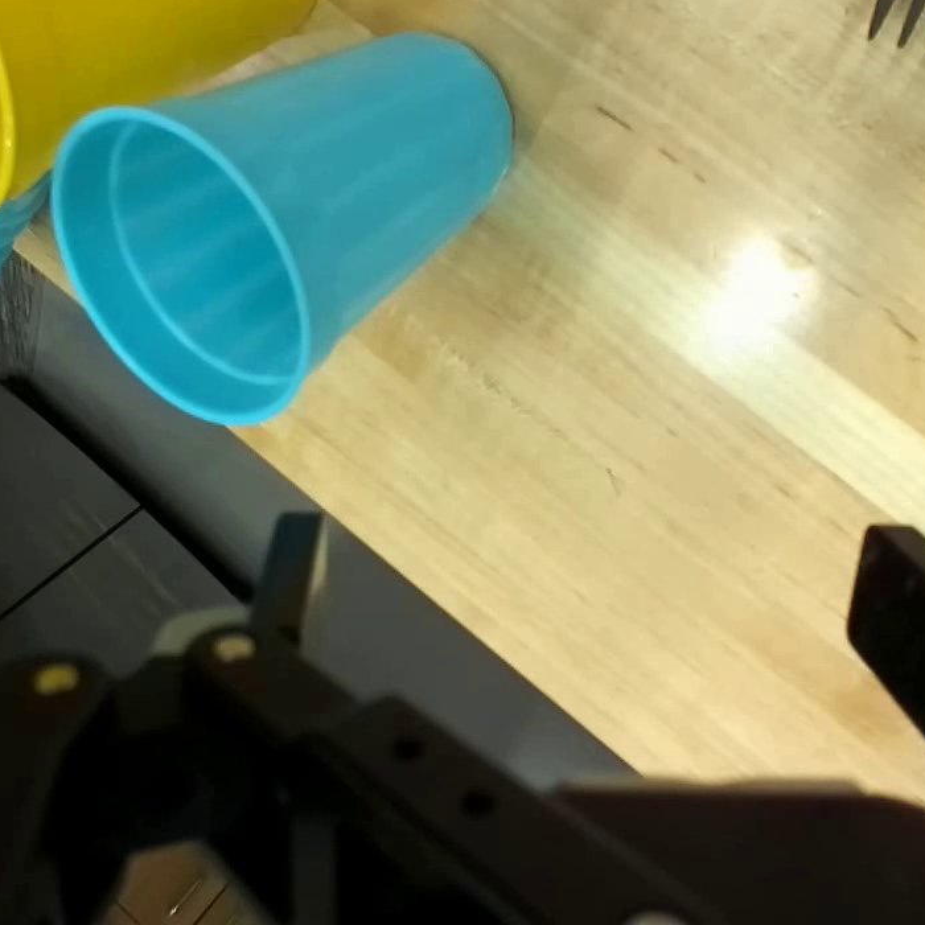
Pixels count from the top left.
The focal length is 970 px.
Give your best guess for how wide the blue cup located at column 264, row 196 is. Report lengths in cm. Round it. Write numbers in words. six centimetres
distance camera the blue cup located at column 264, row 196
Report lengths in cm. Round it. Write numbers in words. nineteen centimetres
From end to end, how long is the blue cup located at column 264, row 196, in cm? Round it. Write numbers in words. twelve centimetres
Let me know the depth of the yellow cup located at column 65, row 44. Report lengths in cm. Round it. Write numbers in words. twenty-one centimetres
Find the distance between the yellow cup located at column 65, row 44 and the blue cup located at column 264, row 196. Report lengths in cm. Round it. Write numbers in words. seven centimetres
